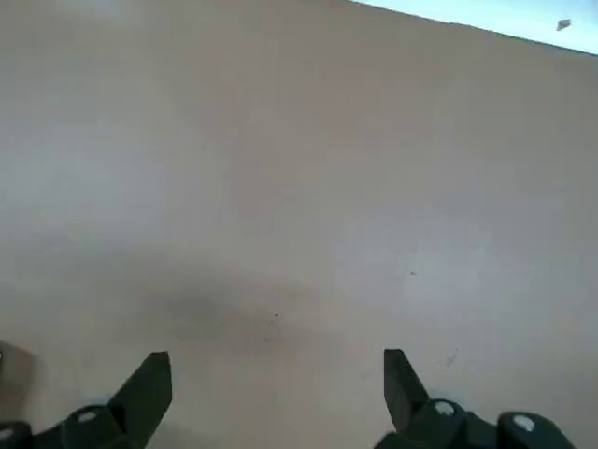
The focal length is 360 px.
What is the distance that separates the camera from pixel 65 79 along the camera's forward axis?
1.444 feet

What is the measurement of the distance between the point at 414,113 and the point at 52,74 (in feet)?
1.448

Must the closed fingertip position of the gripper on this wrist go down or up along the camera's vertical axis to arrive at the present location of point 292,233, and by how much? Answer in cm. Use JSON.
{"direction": "up", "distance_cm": 4.6}

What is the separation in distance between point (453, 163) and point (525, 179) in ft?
0.268

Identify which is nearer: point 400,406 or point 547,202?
point 400,406

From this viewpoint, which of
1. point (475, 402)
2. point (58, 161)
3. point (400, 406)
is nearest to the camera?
point (400, 406)

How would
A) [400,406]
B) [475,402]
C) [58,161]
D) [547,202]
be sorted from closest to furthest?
[400,406]
[475,402]
[547,202]
[58,161]

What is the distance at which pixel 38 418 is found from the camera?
38.9 cm

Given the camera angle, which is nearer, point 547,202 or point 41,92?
point 547,202

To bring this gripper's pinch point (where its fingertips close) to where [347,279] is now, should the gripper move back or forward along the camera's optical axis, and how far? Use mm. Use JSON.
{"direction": "forward", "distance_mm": 241}

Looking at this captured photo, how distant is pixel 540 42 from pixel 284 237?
379mm

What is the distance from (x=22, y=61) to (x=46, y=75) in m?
0.036

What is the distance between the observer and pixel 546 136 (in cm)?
41.0

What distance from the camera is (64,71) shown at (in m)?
0.442

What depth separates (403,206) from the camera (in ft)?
1.329

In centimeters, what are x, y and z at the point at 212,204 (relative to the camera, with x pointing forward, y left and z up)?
(41.3, 10.0, 2.5)

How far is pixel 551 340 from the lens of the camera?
38.0cm

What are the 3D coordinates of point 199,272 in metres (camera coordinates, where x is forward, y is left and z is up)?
(0.403, 0.112, -0.052)

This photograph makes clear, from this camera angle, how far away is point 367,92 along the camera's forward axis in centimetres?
42.5

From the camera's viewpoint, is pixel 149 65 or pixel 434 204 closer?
pixel 434 204

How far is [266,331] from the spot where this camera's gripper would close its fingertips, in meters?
0.246

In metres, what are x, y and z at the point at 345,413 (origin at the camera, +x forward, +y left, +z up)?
(0.378, -0.047, -0.197)

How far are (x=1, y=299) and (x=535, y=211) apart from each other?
1.998 ft

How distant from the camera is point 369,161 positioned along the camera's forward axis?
0.413 meters

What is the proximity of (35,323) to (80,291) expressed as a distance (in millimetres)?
61

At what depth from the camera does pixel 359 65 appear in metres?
0.430

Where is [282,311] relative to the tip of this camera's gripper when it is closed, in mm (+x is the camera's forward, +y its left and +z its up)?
(239, 11, -38)
